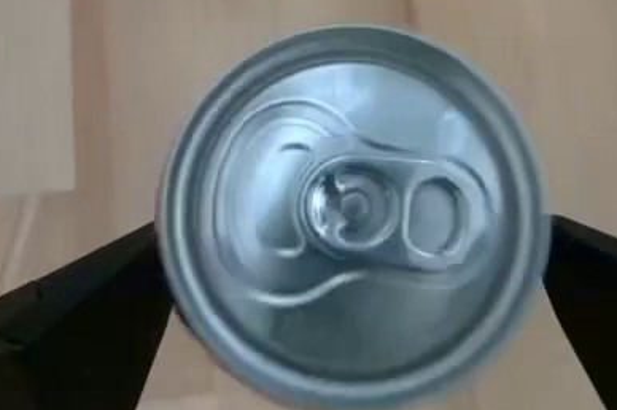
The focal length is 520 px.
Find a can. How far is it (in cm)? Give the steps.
Position in the image: (353, 228)
Edge pixels: (291, 37), (412, 399)
Size in pixels = sqrt((412 - 291)**2 + (399 - 37)**2) = 382 px
True size ~ 6.7 cm
Distance from the camera = focal length * true size / size in pixels = 520 * 6.7 / 382 = 9.1 cm
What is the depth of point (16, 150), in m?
0.20
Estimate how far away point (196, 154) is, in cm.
9.2
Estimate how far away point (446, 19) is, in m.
0.21
